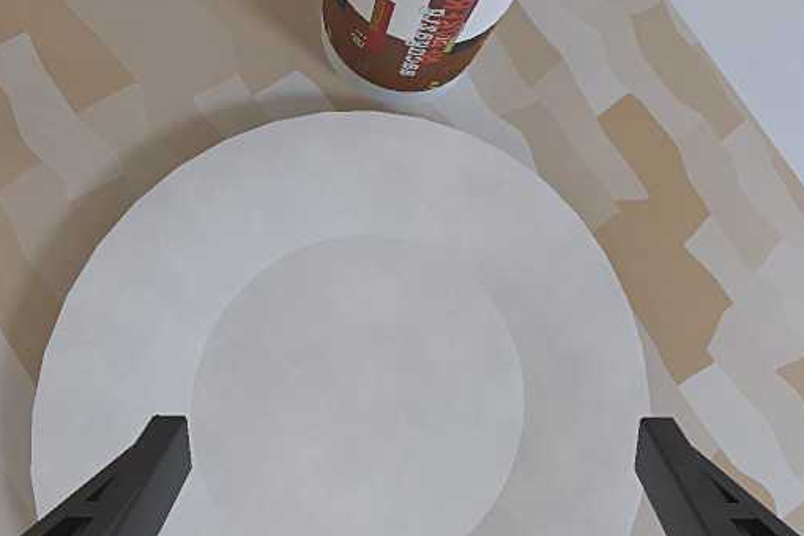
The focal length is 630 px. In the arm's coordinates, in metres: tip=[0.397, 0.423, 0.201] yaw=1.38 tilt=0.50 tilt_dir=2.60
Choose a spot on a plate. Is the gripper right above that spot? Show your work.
Plate: pixel (357, 360)
Going straight down, the gripper lands at: (356, 383)
Error right in the picture ≈ 0.000 m
Error up in the picture ≈ 0.008 m
Picture right, in the arm's axes = (cos(yaw), sin(yaw)) = (cos(1.38), sin(1.38)) = (0.190, 0.982)
Picture up, in the arm's axes = (-sin(yaw), cos(yaw)) = (-0.982, 0.190)
Move = error right × picture right + error up × picture up = 0.000 × (0.190, 0.982) + 0.008 × (-0.982, 0.190) = (-0.008, 0.002) m
Target = tip + move = (0.397, 0.423) + (-0.008, 0.002) = (0.389, 0.425) m
Length of the move = √((-0.008)² + 0.002²) = 0.008 m
Lined up (within 0.02 m)? 0.008 < 0.02, so yes
